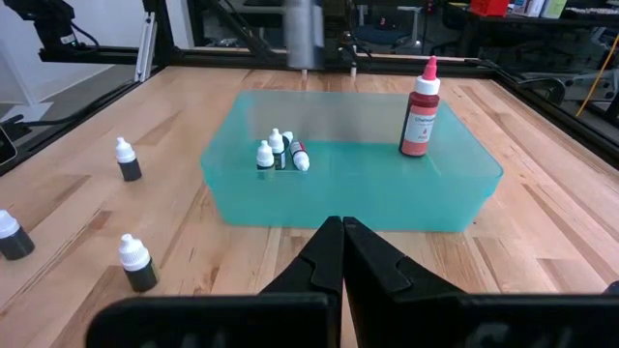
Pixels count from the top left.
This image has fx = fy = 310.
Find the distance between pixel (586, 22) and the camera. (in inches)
82.1 in
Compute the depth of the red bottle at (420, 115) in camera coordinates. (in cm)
36.7 cm
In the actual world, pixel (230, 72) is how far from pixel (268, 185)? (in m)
0.503 m
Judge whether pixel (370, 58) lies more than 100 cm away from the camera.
no
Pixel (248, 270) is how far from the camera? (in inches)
9.9 in
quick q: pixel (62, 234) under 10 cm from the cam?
no
